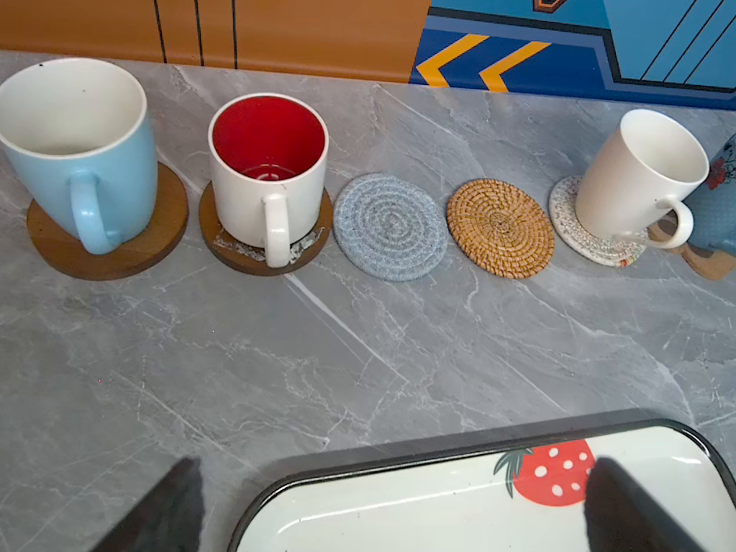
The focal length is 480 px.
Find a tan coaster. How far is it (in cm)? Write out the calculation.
Position in the image: (501, 228)
Edges: (455, 190), (546, 266)
Size in pixels = √((546 − 455)² + (266 − 190)²) = 119 px
True size ≈ 10.9 cm
Distance = focal length × true size / size in pixels = 480 × 10.9 / 119 = 44.0 cm
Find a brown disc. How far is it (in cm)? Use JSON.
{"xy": [126, 260], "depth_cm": 35.5}
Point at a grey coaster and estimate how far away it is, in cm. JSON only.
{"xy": [389, 226], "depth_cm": 43.3}
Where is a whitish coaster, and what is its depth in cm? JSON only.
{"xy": [570, 222], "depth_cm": 48.4}
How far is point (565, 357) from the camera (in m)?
0.404
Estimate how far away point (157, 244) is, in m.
0.368
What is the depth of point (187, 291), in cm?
36.3
